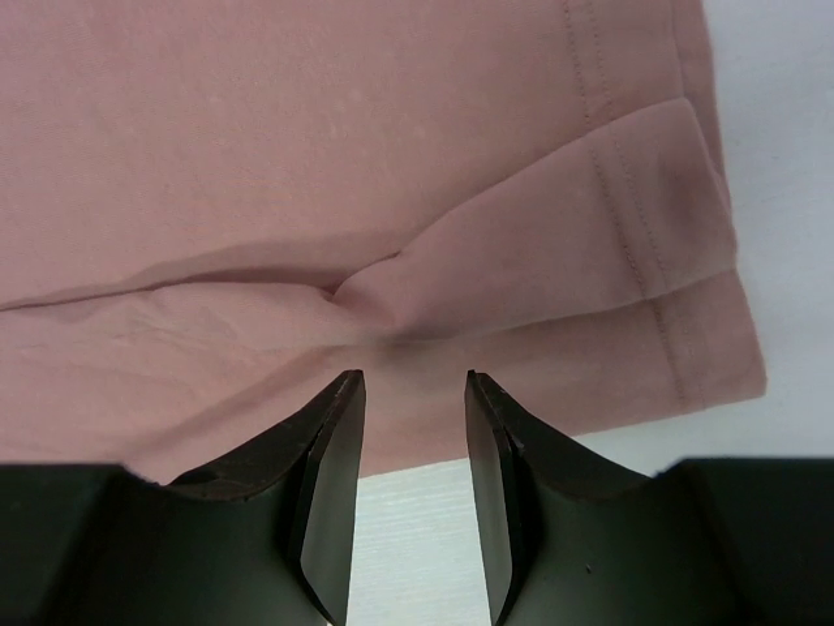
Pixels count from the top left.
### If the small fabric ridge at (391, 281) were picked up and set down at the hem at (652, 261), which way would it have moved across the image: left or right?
Right

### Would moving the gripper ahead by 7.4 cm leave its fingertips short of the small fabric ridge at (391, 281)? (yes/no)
No

